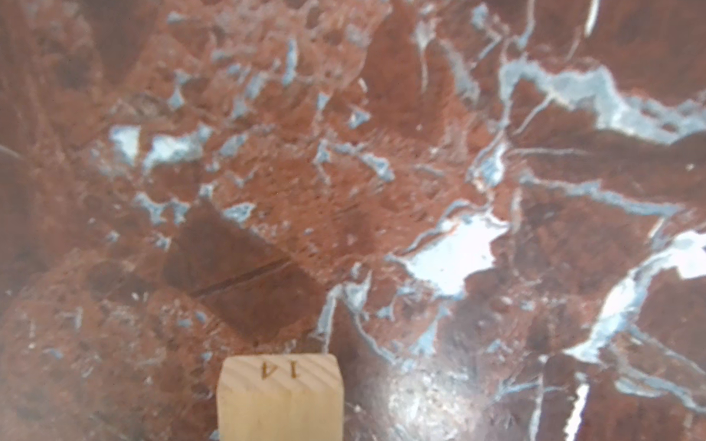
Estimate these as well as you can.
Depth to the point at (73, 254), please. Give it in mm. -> ~76 millimetres
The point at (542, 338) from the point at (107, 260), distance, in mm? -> ~98 millimetres
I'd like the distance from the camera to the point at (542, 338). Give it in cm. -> ~9.7 centimetres
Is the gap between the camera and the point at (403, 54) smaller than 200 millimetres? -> yes
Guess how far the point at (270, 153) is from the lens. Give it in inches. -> ~3.2 inches
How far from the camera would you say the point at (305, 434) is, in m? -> ~0.075 metres
